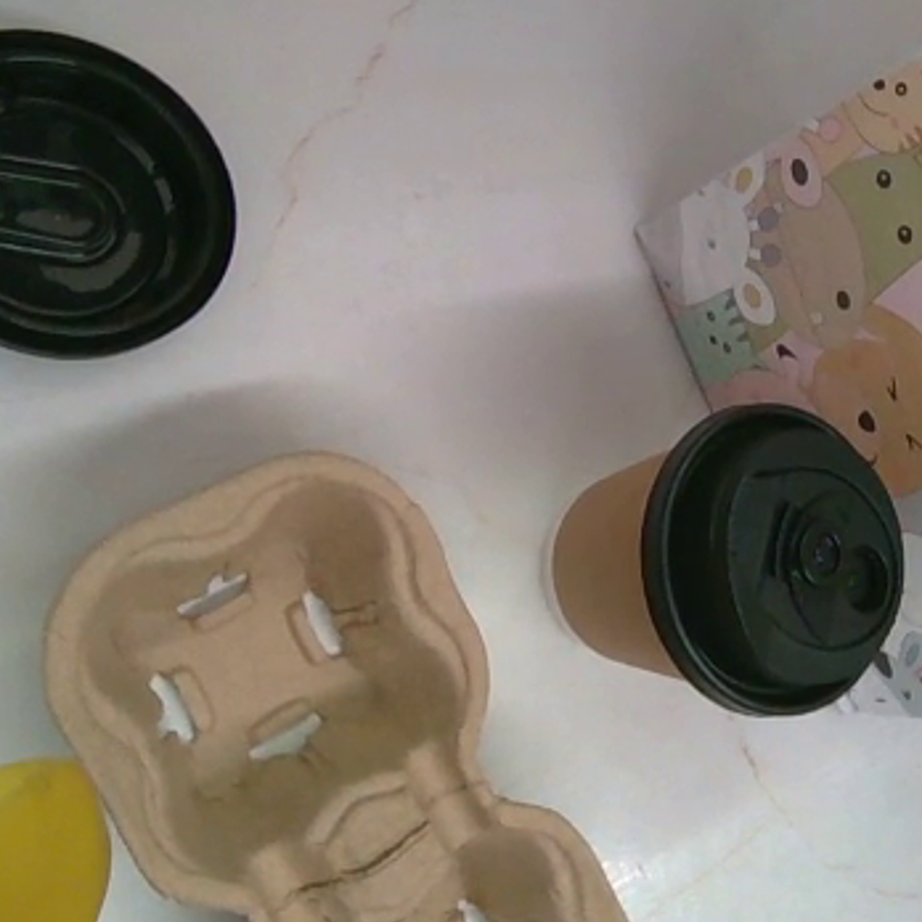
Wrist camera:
Hey, can you tell whether the gripper is left or right of the black lid at 49,192 in this picture? right
Would the fingertips undershoot the level of the black lid at 49,192 were the gripper moved 0.1m forward along its axis? Answer yes or no. yes
